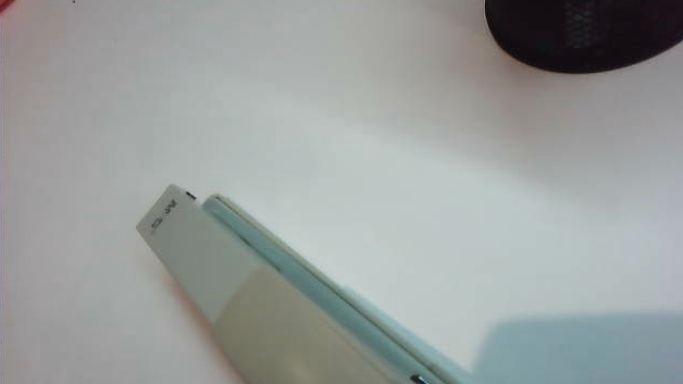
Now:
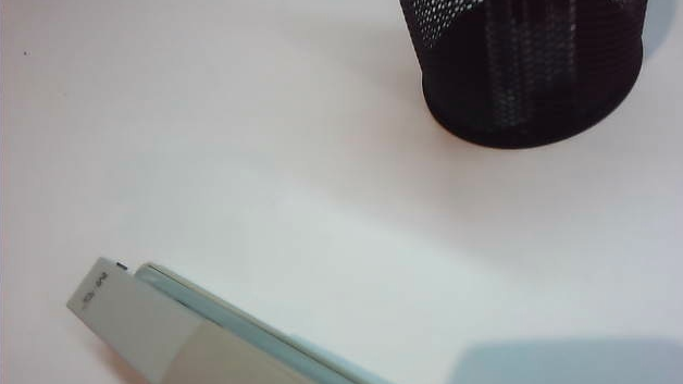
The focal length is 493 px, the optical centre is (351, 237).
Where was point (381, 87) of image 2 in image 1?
[440, 14]
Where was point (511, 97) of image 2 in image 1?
[586, 13]
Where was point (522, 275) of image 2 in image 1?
[590, 202]
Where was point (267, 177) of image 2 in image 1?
[320, 110]
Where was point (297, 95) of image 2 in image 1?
[351, 26]
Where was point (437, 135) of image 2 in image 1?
[501, 61]
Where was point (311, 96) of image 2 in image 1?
[366, 26]
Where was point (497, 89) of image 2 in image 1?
[571, 4]
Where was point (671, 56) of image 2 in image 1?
out of view
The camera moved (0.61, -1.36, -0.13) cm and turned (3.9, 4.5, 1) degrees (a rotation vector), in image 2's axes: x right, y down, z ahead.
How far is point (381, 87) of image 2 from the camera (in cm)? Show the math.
In image 1: (440, 14)
Lens distortion: small
Corrected for the turn = (440, 14) rotated by (-3.9, -4.5, -1) degrees = (395, 54)
Shift in y = 54 - 87 = -33 px
Pixels from centre = 54 - 237 = -183 px
Depth = (focal length · move down - pixels from centre · move ahead) / shift = (493 · (-1.36) - (-183) · (-0.13)) / (-33) = (-670.48 - 23.79) / (-33) = -694.27 / (-33) = 21.0 cm
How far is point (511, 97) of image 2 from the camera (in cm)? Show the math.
In image 1: (586, 13)
Lens distortion: small
Corrected for the turn = (586, 13) rotated by (-3.9, -4.5, -1) degrees = (531, 55)
Shift in y = 55 - 97 = -42 px
Pixels from centre = 55 - 237 = -182 px
Depth = (focal length · move down - pixels from centre · move ahead) / shift = (493 · (-1.36) - (-182) · (-0.13)) / (-42) = (-670.48 - 23.66) / (-42) = -694.14 / (-42) = 16.5 cm
